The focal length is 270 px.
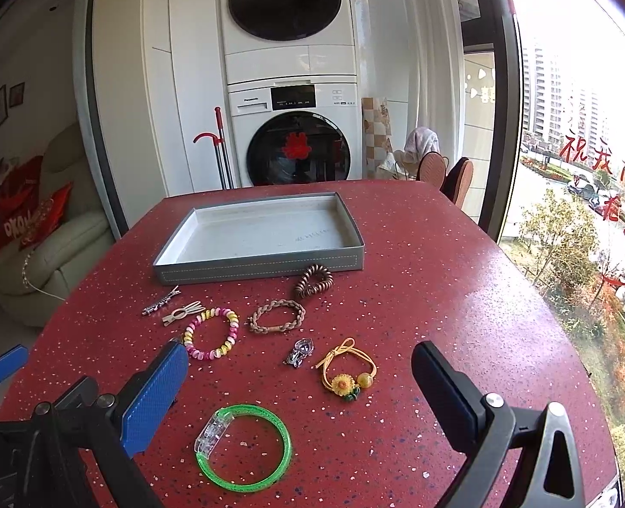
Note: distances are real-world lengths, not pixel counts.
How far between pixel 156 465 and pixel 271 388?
128 millimetres

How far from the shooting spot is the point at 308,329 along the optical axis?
268mm

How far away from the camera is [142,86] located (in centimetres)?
69.9

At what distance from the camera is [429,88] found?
909 millimetres

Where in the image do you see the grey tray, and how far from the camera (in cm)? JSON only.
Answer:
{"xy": [263, 267], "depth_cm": 33.4}

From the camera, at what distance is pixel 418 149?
93.4 cm

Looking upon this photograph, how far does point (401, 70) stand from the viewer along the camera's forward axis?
3.698 ft

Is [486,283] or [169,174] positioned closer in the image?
[486,283]

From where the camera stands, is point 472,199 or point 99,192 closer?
point 99,192

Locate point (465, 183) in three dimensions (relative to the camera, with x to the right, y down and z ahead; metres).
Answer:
(0.569, -0.266, 0.843)

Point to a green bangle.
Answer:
[244,447]

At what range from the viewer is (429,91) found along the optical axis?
0.916 m

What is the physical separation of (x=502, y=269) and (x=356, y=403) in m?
0.308

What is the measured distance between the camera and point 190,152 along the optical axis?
3.807 ft

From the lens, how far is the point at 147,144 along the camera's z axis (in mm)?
833

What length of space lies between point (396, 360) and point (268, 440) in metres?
0.136

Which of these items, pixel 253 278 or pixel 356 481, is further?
pixel 253 278

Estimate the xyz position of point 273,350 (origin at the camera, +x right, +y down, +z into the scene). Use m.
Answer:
(-0.038, 0.094, 0.246)

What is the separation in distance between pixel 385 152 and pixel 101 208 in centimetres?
145.4
